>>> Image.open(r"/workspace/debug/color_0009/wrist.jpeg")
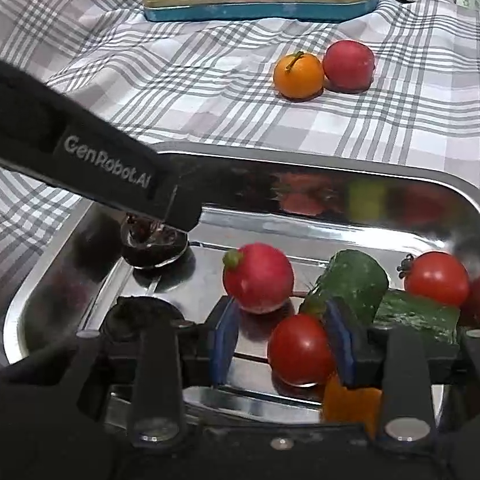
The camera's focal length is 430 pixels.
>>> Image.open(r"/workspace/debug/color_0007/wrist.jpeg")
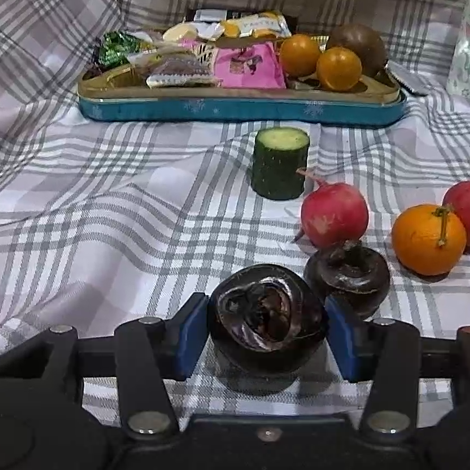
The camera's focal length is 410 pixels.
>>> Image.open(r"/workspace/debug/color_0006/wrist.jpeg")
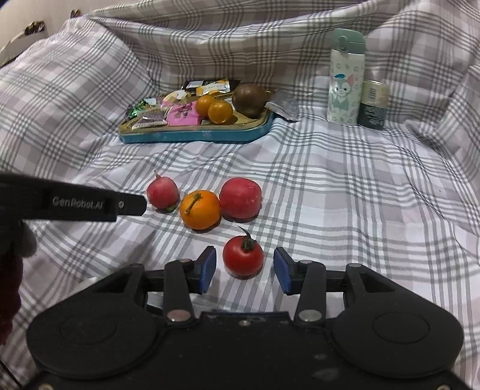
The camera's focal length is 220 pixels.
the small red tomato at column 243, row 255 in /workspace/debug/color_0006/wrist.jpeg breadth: 3.7 centimeters
